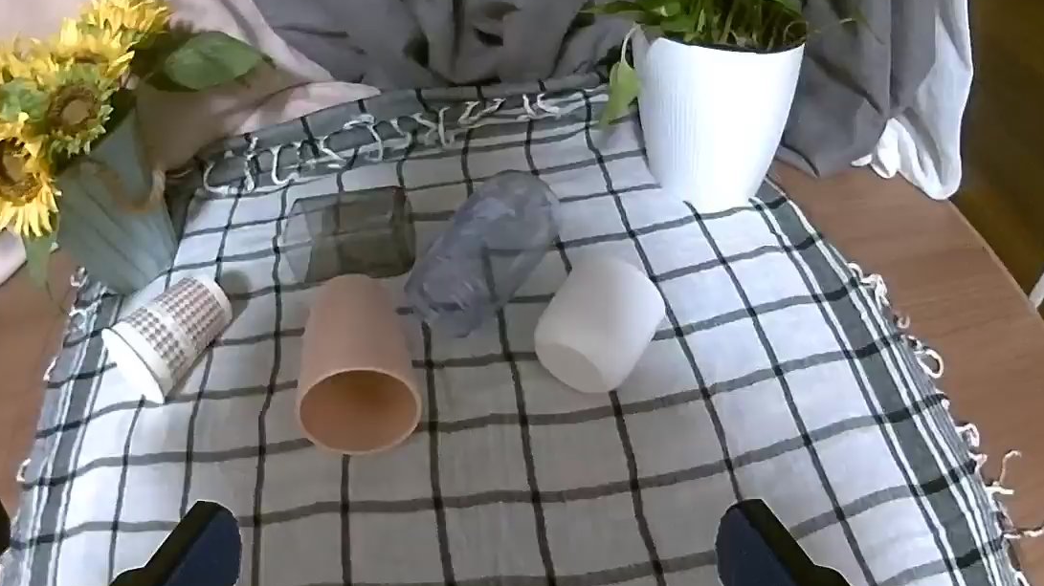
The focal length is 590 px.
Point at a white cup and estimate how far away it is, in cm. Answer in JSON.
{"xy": [593, 334], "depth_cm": 33.8}
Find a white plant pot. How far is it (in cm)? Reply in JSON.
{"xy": [710, 105], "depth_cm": 38.9}
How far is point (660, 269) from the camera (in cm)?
43.7
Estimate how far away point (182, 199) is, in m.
0.577
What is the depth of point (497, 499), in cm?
33.8
